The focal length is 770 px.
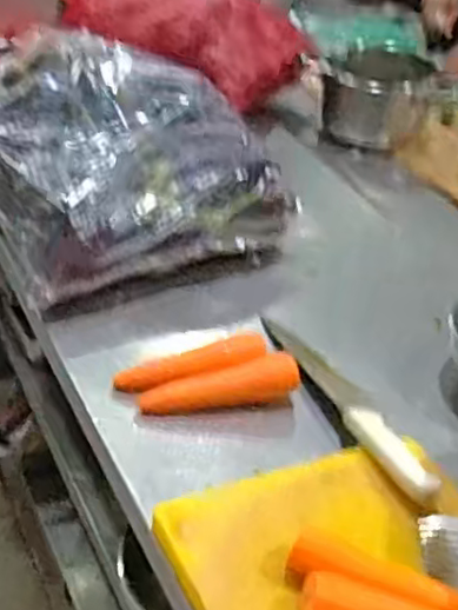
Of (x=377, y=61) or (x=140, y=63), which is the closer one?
(x=140, y=63)

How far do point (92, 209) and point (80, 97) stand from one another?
9.06 inches

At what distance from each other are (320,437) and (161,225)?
356 mm

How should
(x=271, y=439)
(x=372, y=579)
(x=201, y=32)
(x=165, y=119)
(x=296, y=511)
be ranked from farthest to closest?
1. (x=201, y=32)
2. (x=165, y=119)
3. (x=271, y=439)
4. (x=296, y=511)
5. (x=372, y=579)

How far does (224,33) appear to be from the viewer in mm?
1518

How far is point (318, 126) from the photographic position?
1585 millimetres

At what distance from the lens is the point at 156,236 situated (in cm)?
102.0

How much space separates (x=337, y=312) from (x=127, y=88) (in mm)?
423

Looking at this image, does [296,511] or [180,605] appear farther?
[296,511]

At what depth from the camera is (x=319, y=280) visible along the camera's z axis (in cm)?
114.0

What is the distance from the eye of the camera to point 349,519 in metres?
0.720

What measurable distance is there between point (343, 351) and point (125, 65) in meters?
0.507

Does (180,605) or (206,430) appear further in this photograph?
(206,430)

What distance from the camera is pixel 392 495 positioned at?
75.4 cm

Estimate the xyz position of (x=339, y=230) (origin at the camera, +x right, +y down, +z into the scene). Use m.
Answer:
(0.169, -0.108, 1.260)

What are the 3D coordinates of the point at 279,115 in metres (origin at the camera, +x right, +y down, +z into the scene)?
(0.092, -0.350, 1.589)

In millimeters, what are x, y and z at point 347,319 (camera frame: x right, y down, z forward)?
(158, 25, 1073)

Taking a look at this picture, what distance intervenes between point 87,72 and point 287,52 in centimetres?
56.1

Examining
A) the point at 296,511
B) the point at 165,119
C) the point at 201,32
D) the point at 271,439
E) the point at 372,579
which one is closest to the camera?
the point at 372,579

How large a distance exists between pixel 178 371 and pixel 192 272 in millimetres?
237

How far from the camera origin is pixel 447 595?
25.03 inches

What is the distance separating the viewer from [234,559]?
661 millimetres

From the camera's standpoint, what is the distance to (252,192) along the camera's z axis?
106.6 cm
